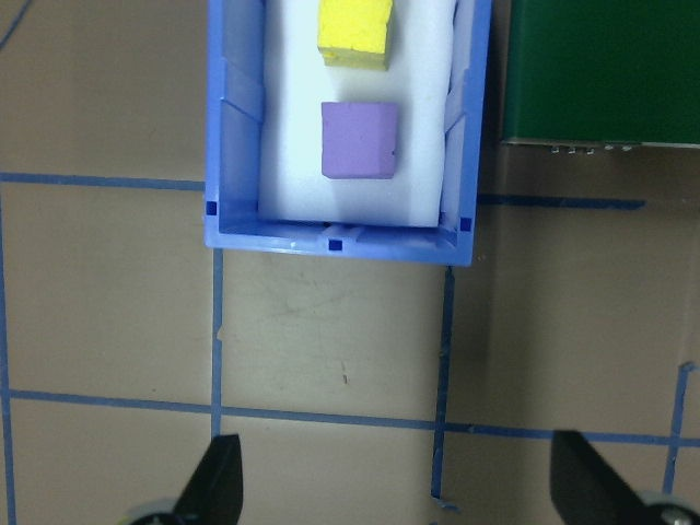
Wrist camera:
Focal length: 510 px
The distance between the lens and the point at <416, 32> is 19.5 in.
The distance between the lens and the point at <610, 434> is 23.1 in.
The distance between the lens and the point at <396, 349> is 23.3 in.
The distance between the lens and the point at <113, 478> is 25.9 in.
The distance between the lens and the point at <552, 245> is 21.9 in.
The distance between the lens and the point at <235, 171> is 17.9 in.
